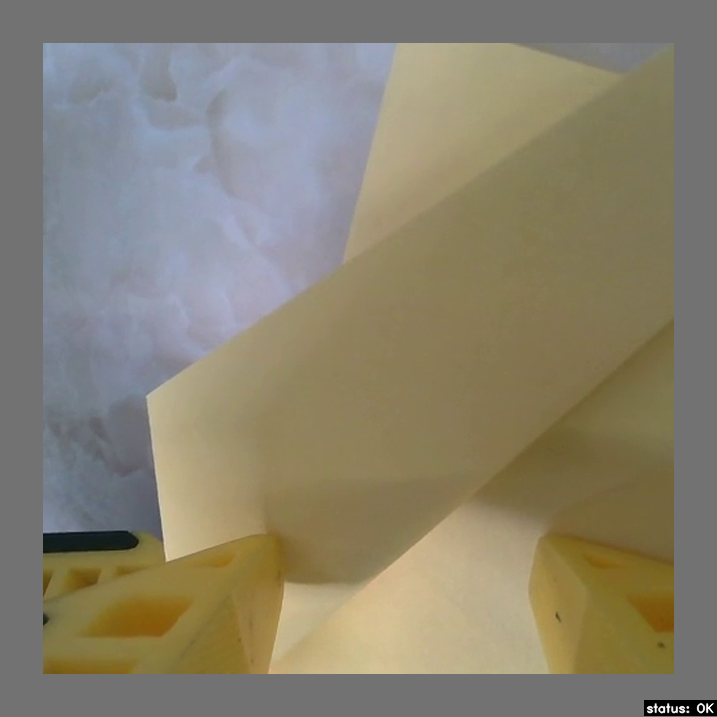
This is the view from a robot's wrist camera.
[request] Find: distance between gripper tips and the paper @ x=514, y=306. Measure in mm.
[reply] ~49 mm.
